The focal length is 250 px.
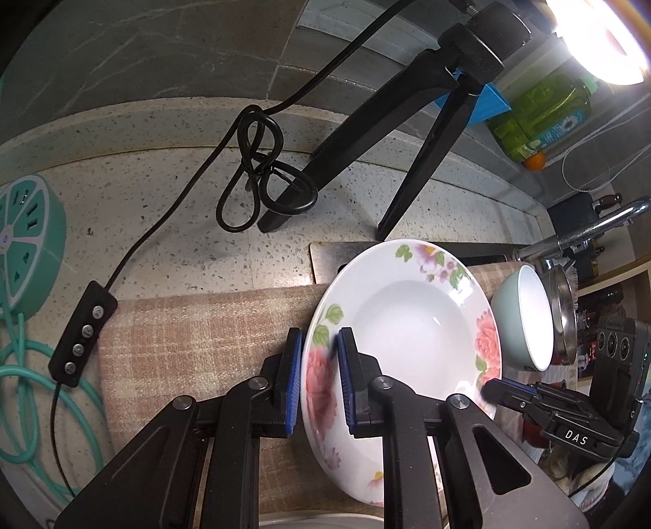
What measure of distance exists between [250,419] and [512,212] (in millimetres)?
613

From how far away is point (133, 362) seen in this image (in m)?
0.097

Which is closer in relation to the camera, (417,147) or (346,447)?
(346,447)

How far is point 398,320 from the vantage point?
16.2 centimetres

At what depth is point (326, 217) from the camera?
0.213m

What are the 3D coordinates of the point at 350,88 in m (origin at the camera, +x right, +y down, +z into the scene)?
(0.025, -0.153, 0.169)

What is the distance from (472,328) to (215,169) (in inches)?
9.87

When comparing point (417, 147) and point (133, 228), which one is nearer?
point (133, 228)

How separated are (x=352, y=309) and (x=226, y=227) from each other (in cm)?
8.4

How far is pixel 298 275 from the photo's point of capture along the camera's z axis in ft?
0.611

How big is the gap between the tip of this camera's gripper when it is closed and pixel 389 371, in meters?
0.059

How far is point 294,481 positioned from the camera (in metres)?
0.110

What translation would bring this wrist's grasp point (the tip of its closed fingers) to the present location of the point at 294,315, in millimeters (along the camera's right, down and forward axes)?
(-16, -7, 16)

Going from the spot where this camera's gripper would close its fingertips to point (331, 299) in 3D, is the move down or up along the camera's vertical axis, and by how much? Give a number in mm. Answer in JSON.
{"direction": "up", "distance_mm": 20}

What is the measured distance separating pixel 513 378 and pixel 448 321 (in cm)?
17.1

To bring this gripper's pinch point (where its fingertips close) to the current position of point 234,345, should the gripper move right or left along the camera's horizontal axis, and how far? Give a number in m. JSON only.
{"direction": "left", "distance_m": 0.047}

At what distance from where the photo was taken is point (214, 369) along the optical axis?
11.6 centimetres

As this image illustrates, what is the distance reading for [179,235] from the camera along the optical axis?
158 mm

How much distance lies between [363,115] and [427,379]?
17.9 centimetres

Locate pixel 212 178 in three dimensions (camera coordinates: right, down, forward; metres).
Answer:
(-0.089, -0.075, 0.181)

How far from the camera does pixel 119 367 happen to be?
0.092 meters

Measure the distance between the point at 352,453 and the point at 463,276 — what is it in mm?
149

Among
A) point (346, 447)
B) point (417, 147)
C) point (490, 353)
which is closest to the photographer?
point (346, 447)

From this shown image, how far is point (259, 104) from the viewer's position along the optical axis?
0.166 metres

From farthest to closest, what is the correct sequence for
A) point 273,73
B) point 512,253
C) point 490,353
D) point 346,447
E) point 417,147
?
point 512,253 → point 417,147 → point 490,353 → point 273,73 → point 346,447

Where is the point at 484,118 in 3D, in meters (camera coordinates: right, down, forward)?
(0.198, -0.184, 0.213)
